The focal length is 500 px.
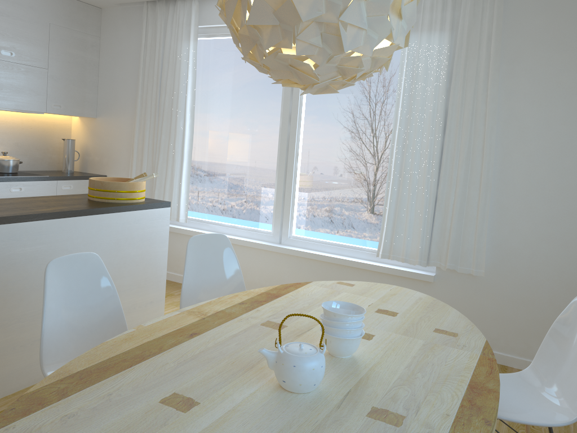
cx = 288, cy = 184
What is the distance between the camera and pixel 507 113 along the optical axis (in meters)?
3.45

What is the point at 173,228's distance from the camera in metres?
4.83

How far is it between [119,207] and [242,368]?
1.92 m

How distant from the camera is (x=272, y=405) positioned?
1.32 meters

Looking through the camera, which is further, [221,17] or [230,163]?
[230,163]

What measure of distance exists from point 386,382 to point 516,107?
2.56 meters

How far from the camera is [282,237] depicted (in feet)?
14.4

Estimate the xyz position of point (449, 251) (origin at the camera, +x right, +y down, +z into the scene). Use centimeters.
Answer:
(114, 47, 353)

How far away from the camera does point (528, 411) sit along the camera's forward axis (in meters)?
1.96

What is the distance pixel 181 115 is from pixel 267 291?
9.20 ft

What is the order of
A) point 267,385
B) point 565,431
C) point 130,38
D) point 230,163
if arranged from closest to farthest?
point 267,385
point 565,431
point 230,163
point 130,38

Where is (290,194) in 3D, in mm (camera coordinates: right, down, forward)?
(17, 85, 4339)

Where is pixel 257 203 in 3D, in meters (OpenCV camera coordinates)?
(-0.28, 0.17, 4.54)

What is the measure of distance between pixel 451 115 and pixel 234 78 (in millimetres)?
2030

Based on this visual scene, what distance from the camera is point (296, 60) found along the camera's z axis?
143 cm

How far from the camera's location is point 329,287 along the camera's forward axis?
8.13 ft

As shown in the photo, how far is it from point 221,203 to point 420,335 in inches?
121

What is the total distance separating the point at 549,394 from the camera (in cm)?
205

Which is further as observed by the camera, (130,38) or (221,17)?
(130,38)

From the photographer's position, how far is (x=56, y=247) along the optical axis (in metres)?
2.77

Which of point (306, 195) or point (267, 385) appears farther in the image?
point (306, 195)

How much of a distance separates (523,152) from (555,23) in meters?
0.87

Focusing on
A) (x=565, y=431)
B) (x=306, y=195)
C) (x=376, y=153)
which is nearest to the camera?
(x=565, y=431)
